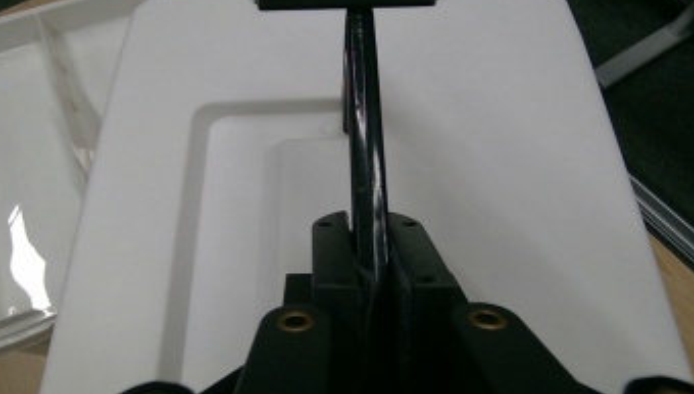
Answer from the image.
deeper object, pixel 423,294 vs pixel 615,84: pixel 615,84
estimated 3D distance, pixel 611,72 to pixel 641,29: 0.24 m
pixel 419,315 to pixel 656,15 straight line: 1.73 m
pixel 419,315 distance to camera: 0.07 m
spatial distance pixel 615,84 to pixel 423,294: 1.44 m
